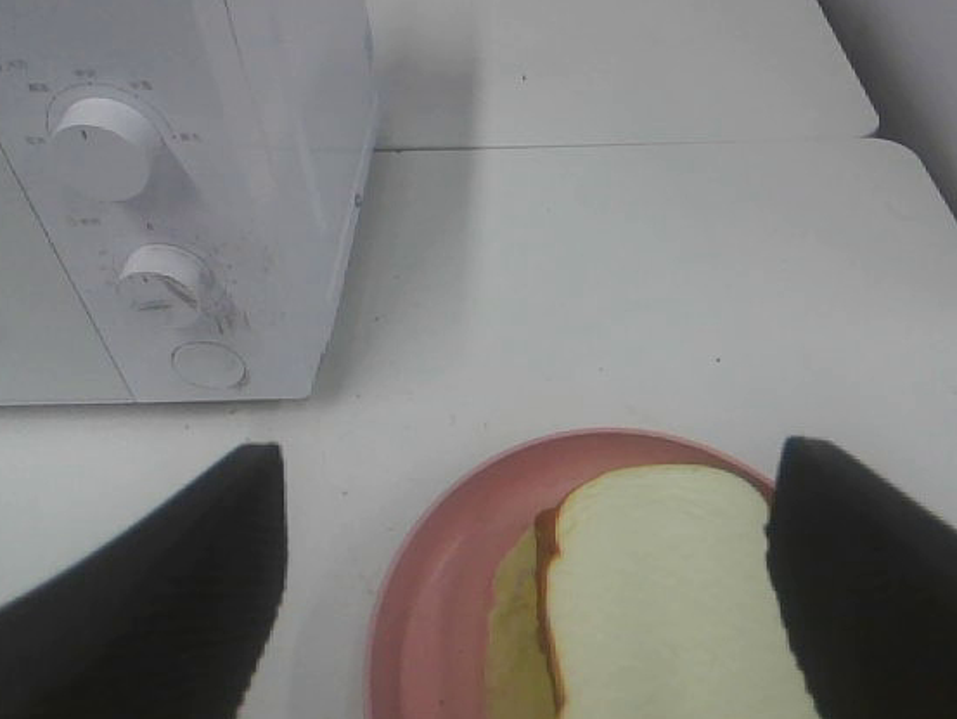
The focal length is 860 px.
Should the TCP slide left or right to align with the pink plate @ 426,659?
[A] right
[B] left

B

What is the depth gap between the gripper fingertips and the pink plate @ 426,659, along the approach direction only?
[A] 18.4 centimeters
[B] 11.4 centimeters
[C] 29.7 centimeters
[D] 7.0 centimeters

A

